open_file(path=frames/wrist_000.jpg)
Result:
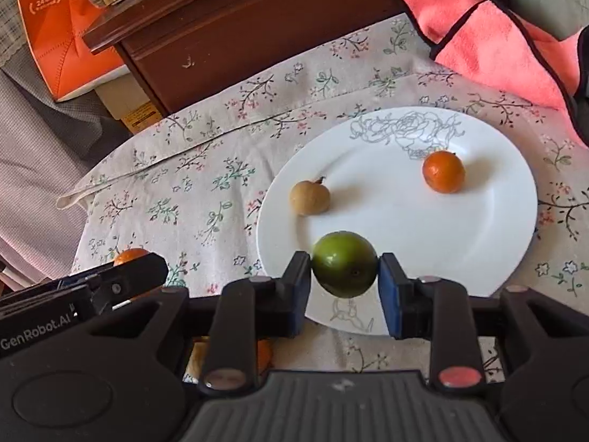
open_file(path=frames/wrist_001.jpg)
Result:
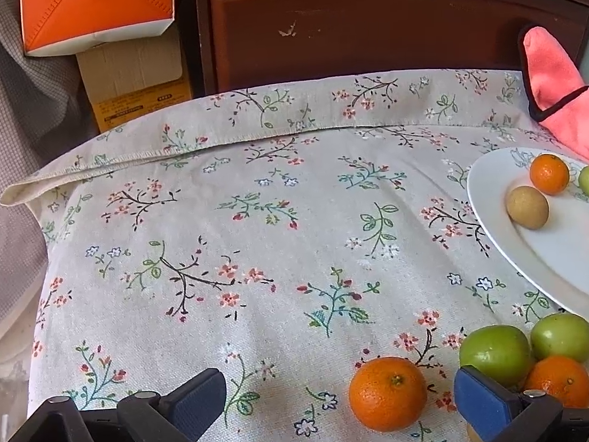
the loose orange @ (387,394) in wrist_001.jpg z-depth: 15cm
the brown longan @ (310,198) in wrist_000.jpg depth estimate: 30cm
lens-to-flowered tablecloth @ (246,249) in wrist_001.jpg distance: 22cm
